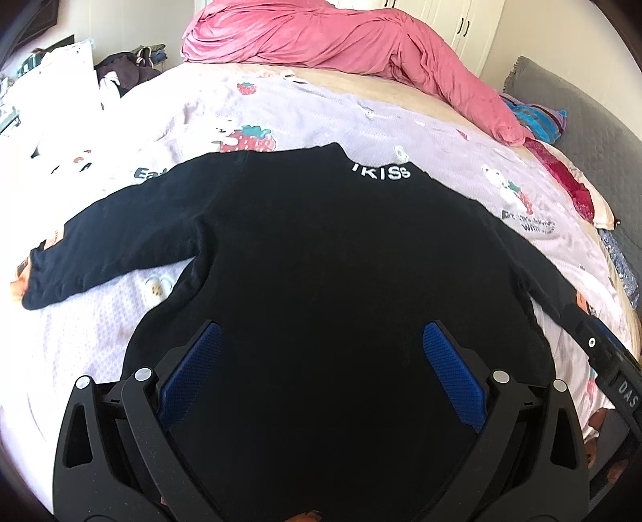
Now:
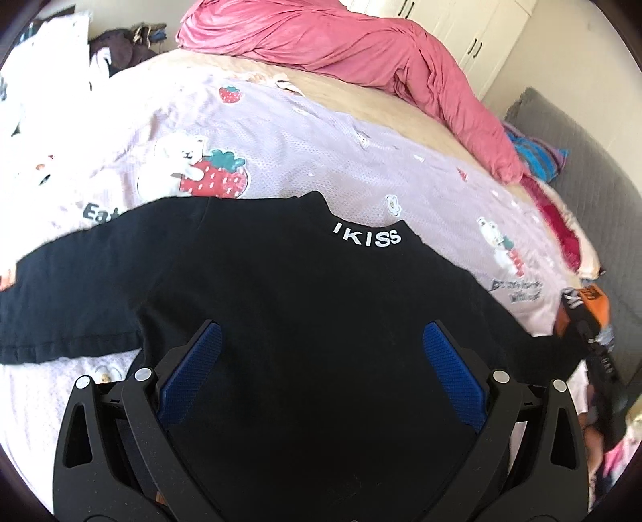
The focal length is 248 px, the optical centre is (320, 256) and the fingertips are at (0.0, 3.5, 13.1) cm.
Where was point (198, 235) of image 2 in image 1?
[243, 173]
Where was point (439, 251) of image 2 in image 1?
[446, 185]
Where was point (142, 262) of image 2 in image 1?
[196, 192]
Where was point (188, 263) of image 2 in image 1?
[236, 189]
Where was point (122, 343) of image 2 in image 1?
[177, 251]
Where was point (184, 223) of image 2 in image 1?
[230, 166]
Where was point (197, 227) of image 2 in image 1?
[240, 168]
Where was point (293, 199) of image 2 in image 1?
[316, 148]
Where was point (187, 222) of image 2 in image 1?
[232, 165]
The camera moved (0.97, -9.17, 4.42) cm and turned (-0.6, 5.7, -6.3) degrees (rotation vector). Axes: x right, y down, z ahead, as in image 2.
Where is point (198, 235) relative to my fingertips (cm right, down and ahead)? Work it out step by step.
In image 1: (243, 173)
Lens distortion: too large to triangulate
Estimated depth ≈ 21.5 cm
Right of the camera ≈ -11.6 cm
Down from the camera ≈ -2.0 cm
Offset = (right, down, depth) - fingertips = (-11.6, -2.0, 21.5) - (0.0, 3.5, 13.1) = (-11.6, -5.5, 8.4) cm
Between the fingers? no
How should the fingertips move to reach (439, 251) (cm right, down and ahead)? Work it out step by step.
In image 1: (446, 185)
Lens distortion: too large to triangulate
Estimated depth ≈ 33.2 cm
Right of the camera ≈ 17.2 cm
Down from the camera ≈ -0.7 cm
Offset = (right, down, depth) - fingertips = (17.2, -0.7, 33.2) - (0.0, 3.5, 13.1) = (17.2, -4.2, 20.1) cm
Between the fingers? no
